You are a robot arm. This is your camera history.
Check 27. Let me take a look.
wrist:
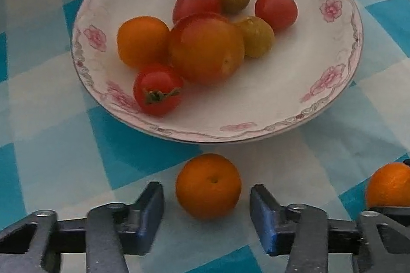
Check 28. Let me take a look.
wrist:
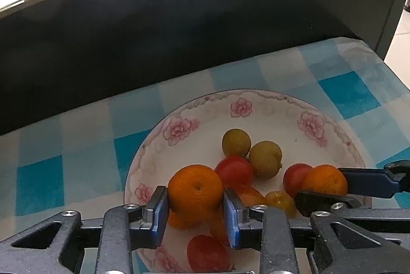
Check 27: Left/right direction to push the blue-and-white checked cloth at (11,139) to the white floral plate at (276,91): right.
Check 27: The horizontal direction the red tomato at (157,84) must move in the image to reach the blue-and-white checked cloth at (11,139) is left.
